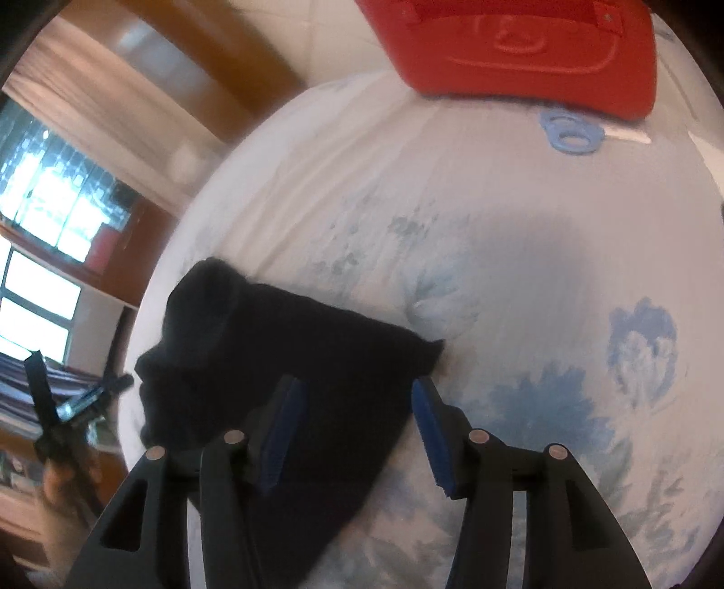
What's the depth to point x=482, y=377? 14.1 centimeters.
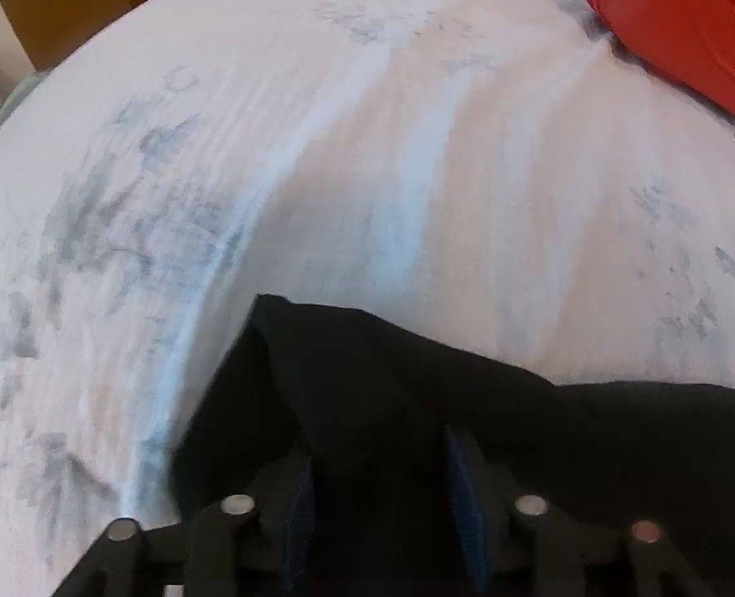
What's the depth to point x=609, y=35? 24.8 centimeters.
